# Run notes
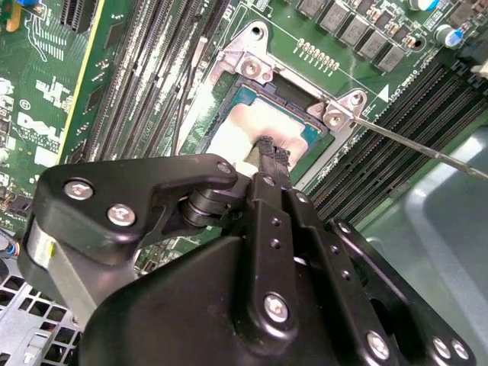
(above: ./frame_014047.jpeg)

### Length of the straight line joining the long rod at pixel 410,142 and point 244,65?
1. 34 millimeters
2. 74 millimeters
2. 74 millimeters

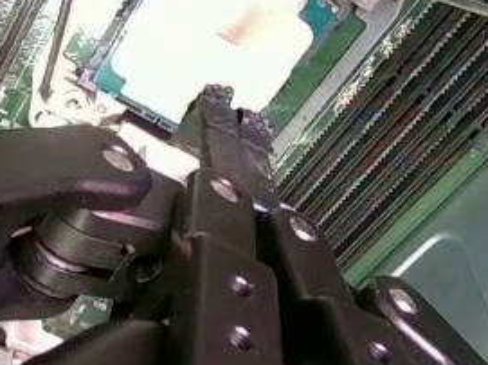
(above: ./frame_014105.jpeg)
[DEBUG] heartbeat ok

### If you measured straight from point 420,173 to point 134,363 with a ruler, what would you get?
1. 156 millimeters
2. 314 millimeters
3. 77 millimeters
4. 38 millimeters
1. 156 millimeters

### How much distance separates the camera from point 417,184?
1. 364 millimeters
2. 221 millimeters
2. 221 millimeters

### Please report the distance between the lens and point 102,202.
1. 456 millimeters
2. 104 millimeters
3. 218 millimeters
2. 104 millimeters

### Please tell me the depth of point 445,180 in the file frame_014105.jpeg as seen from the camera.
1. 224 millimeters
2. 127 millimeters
1. 224 millimeters

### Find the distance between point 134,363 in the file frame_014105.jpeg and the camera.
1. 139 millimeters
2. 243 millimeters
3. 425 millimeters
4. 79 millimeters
4. 79 millimeters

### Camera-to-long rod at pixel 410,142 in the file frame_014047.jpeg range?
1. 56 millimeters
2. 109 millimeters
2. 109 millimeters

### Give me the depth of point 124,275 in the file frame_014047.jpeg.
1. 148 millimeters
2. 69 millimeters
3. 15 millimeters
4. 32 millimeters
2. 69 millimeters

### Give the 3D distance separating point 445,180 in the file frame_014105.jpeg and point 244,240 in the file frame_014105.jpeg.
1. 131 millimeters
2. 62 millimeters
1. 131 millimeters

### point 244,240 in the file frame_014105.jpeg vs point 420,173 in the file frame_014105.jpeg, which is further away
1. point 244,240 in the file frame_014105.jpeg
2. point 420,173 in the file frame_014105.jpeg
2. point 420,173 in the file frame_014105.jpeg

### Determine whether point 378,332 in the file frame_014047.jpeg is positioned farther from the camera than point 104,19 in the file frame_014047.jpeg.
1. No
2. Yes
1. No

